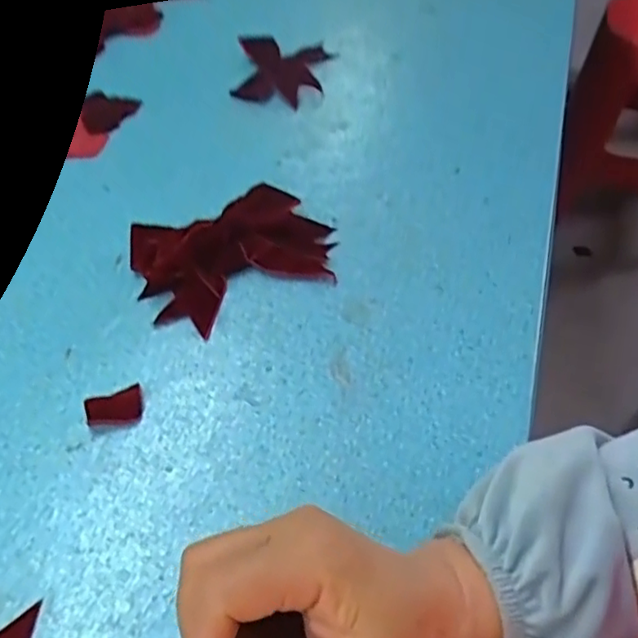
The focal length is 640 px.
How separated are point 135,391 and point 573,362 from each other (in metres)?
1.492

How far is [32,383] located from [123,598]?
15.9 centimetres

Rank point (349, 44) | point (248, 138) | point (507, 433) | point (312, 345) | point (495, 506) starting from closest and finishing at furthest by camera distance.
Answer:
point (495, 506)
point (507, 433)
point (312, 345)
point (248, 138)
point (349, 44)

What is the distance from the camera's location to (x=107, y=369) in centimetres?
42.1

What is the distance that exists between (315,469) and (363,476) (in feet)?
0.092

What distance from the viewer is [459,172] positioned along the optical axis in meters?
0.559

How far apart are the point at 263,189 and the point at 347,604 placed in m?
0.367

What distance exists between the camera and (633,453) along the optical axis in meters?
0.326

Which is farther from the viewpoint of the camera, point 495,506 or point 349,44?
point 349,44

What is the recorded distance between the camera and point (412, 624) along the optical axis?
24.2 centimetres

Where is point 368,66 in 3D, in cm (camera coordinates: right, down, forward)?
(5.3, -27.3, 69.8)

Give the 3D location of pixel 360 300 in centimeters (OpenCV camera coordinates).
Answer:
(2.9, -1.3, 46.0)

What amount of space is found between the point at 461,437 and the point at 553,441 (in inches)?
2.46

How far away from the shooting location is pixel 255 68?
65.8 centimetres

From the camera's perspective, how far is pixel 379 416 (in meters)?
0.395

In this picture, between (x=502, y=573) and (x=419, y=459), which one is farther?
(x=419, y=459)

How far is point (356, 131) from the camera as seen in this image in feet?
1.978

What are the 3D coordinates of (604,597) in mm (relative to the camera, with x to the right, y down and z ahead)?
(119, 116, 269)

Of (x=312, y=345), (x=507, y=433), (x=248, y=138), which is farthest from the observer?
(x=248, y=138)

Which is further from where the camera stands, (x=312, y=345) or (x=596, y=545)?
(x=312, y=345)

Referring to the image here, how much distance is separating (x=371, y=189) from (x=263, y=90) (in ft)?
0.601

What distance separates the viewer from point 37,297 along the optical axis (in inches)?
18.37

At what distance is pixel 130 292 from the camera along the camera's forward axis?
0.465m
